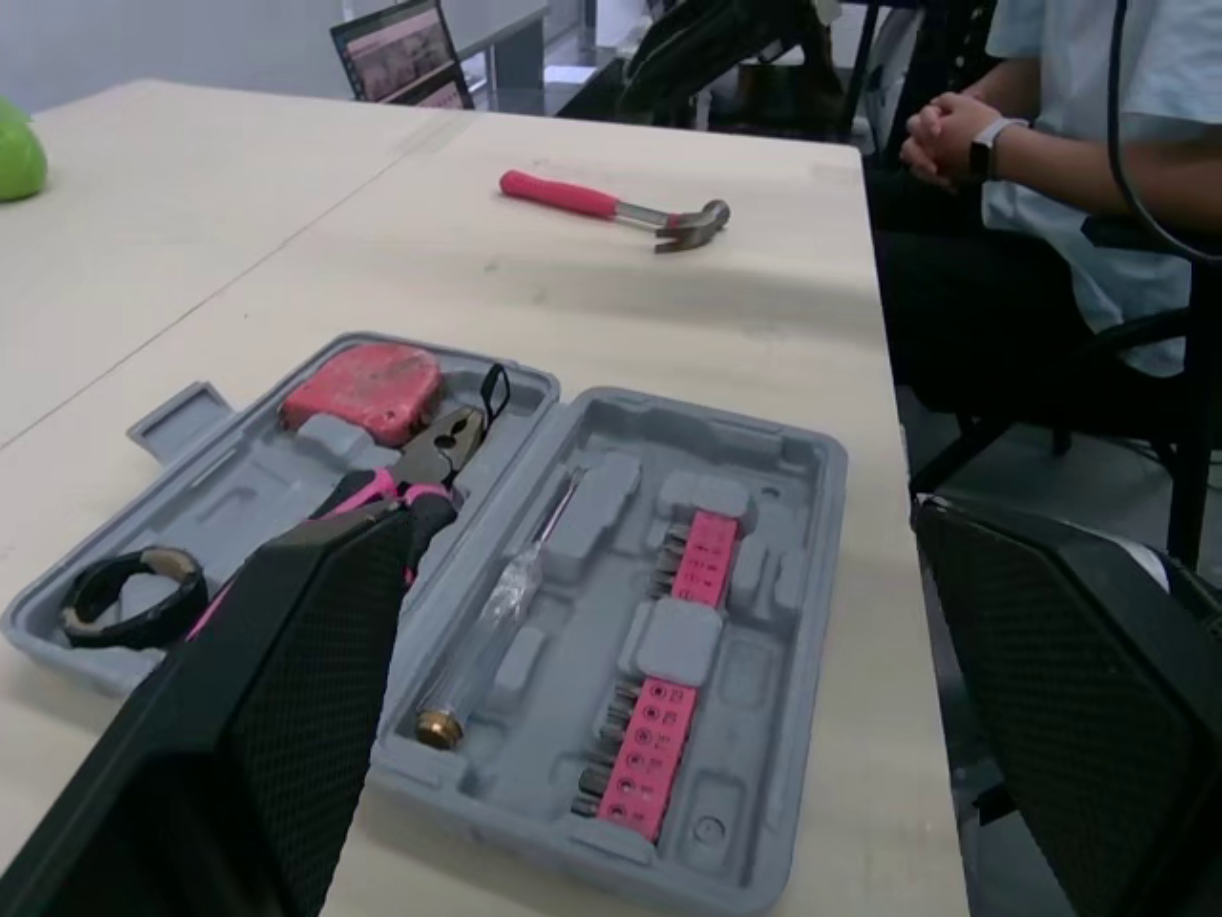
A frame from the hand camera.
Jaw opening for the black tape roll near (96,591)? Answer: around 43 mm
Determine whether the grey tool case near (659,459) or the hammer near (684,230) is closer to the camera. Answer: the grey tool case
What's the camera's distance to the black tape roll near (96,591)? Answer: around 245 mm
What's the straight distance from the grey tool case near (659,459) over to the screwdriver near (461,682)? Answer: around 137 mm
